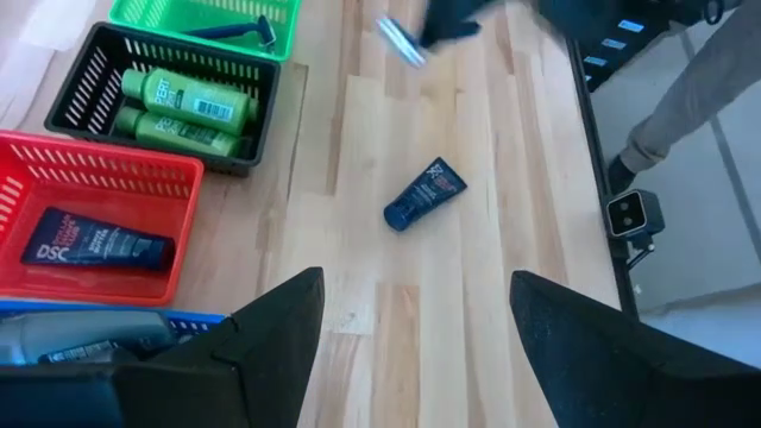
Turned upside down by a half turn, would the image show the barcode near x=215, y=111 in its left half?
no
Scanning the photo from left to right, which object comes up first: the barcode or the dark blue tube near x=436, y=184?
the barcode
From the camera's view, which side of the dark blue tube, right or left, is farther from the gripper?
right
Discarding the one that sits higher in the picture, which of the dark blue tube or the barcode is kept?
the dark blue tube
